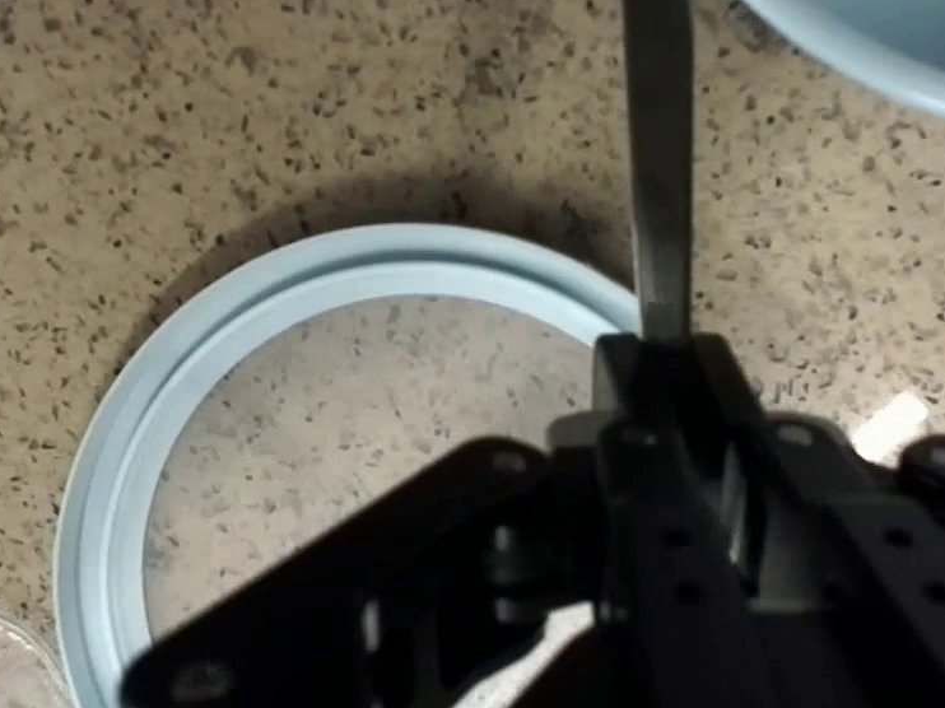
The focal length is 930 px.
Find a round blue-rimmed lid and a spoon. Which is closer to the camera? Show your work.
Round blue-rimmed lid: at (119, 465), depth: about 24.9 cm
Spoon: at (659, 134), depth: about 16.6 cm
Compare the depths: 16.6 < 24.9
Closer to the camera: spoon
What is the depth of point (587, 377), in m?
0.248
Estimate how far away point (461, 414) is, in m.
0.250
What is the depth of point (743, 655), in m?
0.080
